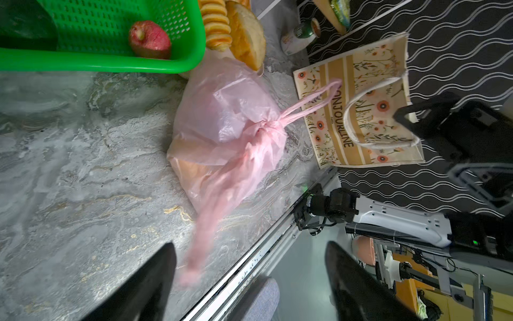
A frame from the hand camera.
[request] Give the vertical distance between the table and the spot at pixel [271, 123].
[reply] 6.7 in
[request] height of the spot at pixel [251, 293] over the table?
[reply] 0.6 in
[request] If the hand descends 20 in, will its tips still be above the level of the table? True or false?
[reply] false
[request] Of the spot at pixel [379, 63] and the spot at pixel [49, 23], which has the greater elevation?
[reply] the spot at pixel [379, 63]
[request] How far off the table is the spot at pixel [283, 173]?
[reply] 0.0 in
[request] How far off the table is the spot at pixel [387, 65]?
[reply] 10.4 in
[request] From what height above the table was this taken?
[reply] 12.8 in
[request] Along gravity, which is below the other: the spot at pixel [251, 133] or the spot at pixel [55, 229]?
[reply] the spot at pixel [55, 229]
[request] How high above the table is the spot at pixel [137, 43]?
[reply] 1.7 in
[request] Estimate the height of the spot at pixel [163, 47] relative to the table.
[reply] 2.2 in
